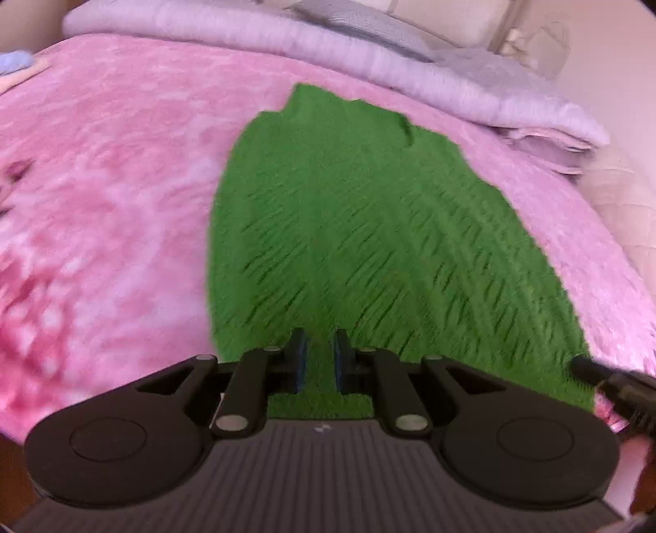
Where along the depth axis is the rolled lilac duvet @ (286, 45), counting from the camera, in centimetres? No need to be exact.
61 cm.

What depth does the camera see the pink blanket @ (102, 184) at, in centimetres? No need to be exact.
21 cm.

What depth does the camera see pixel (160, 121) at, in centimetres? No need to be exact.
31 cm.

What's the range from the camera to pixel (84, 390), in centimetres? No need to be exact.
12 cm.

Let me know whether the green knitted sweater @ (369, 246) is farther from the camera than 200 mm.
Yes.

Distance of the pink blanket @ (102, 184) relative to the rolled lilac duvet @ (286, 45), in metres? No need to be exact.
0.64 m.

